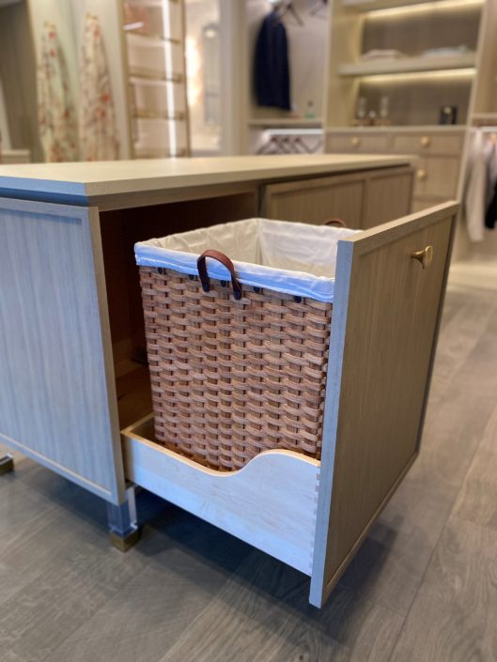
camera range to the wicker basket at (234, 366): 141 cm
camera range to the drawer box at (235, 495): 147 cm
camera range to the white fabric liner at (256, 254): 178 cm
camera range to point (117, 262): 212 cm
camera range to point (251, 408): 142 cm
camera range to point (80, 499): 188 cm
